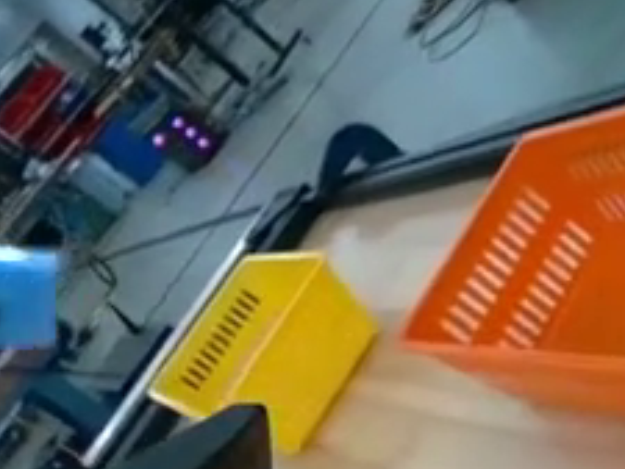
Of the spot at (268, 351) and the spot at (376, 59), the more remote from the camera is the spot at (376, 59).
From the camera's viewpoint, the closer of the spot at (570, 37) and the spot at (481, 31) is the spot at (570, 37).
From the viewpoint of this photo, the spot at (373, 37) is 15.5 feet away.
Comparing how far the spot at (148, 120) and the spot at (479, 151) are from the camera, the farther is the spot at (148, 120).
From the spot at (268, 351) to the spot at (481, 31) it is 11.5 feet.
